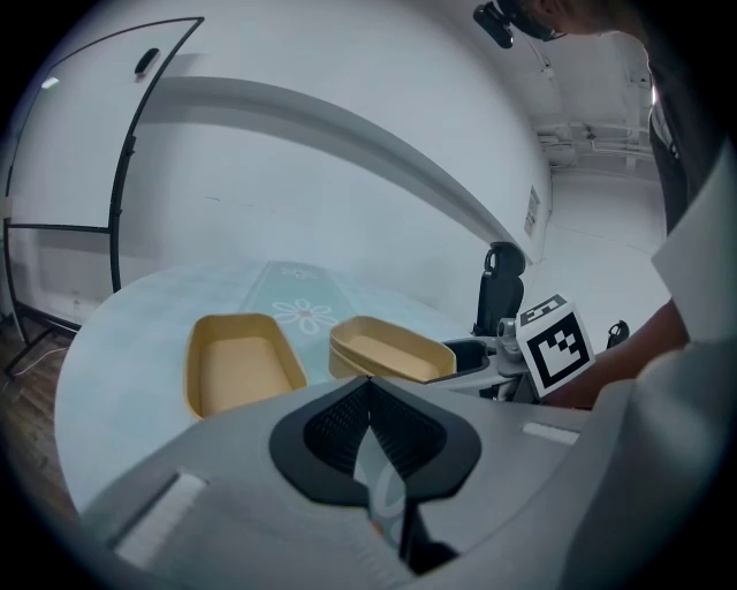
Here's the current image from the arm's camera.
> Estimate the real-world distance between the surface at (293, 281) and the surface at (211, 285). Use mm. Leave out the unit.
260
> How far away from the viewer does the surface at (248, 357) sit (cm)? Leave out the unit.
19.9
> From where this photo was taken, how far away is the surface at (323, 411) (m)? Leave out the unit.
0.067
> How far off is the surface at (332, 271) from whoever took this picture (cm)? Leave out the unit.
90.8
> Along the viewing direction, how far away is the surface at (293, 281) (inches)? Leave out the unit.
22.6
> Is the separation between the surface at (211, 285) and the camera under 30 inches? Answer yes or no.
yes
